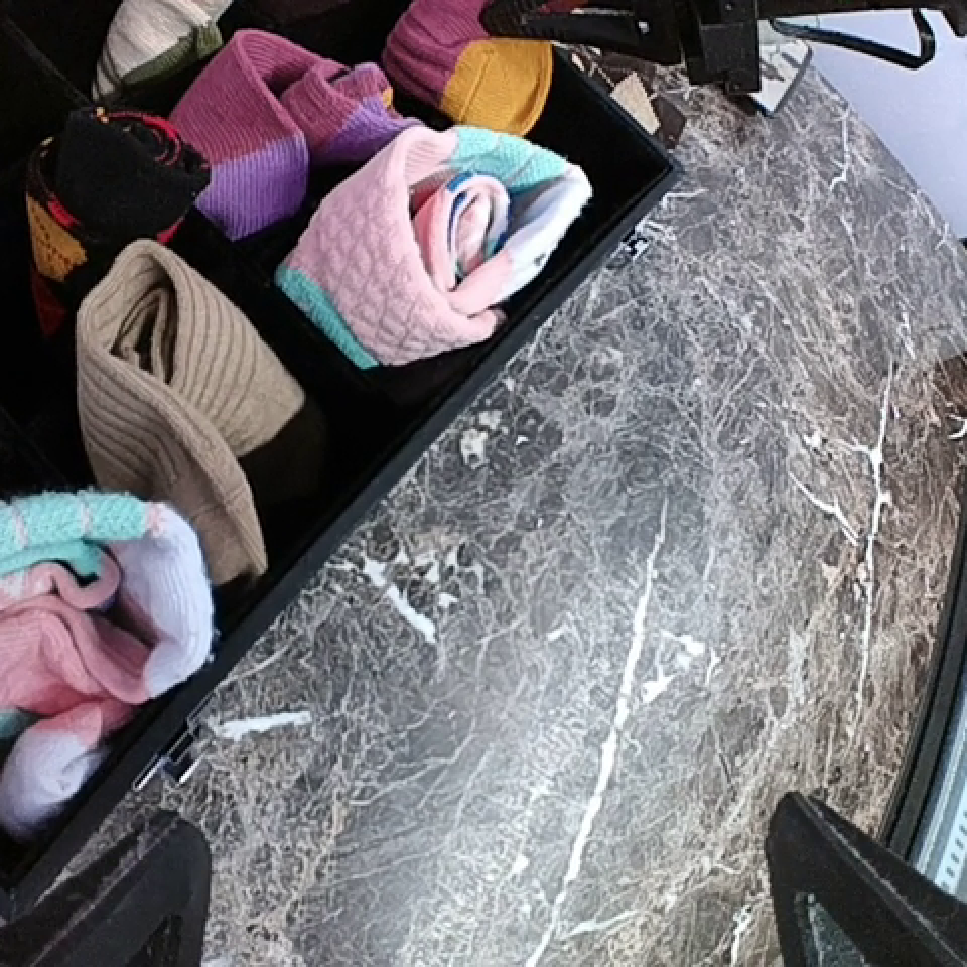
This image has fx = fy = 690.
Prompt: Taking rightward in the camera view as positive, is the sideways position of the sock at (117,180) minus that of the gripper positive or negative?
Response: negative

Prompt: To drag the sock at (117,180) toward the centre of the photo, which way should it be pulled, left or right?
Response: right

